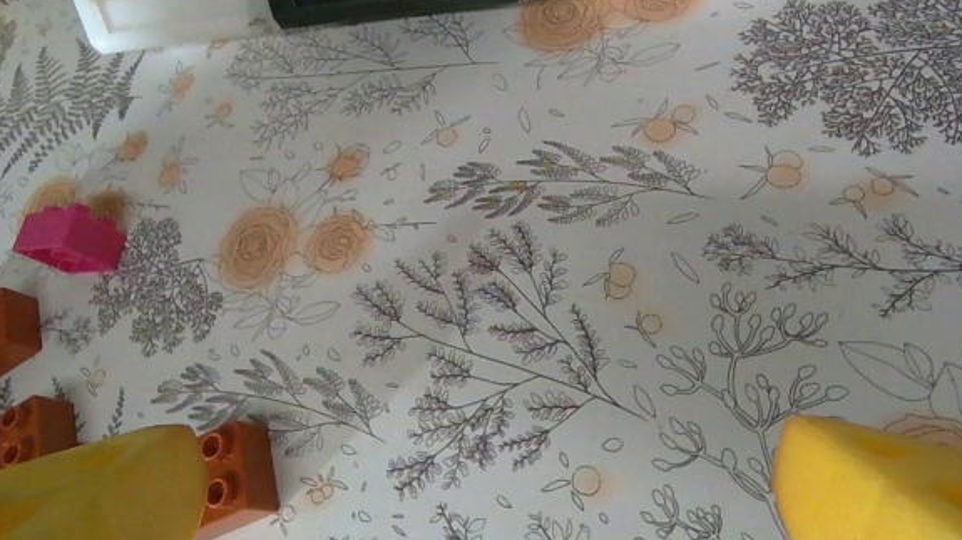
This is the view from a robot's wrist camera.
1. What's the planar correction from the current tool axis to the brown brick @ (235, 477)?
left: 3.4 inches, down: 4.3 inches
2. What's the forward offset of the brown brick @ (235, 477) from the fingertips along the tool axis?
approx. 3.7 inches
